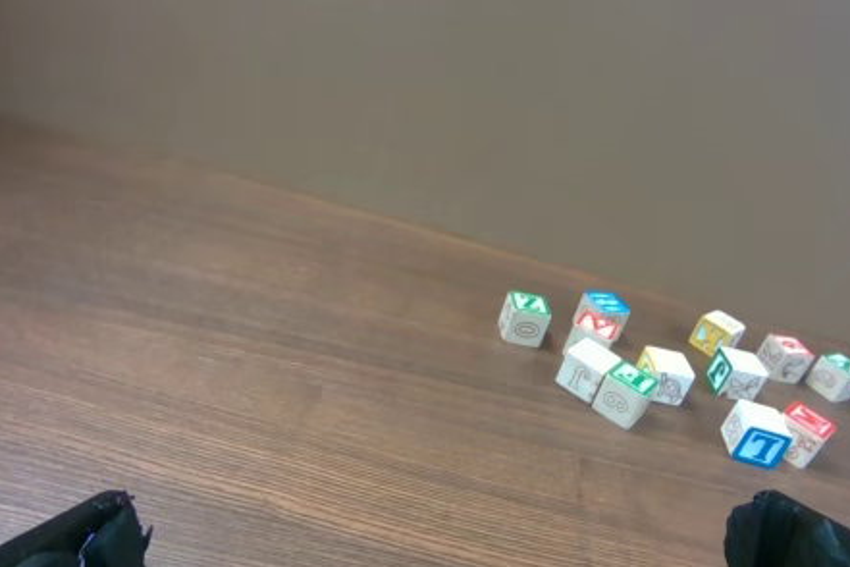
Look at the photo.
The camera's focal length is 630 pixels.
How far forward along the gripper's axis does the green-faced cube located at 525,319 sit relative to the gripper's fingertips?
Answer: I'd say 13.5 in.
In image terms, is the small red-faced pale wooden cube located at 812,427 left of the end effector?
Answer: no
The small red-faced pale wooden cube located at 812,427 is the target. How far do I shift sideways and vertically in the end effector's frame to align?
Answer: Shift 9.8 in right and 7.4 in down.
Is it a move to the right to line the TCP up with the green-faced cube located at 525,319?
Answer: yes
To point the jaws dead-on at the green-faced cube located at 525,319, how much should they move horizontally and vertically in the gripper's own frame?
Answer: Go 2.3 in right and 5.7 in down.
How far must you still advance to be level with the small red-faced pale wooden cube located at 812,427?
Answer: Close to 10.6 in.
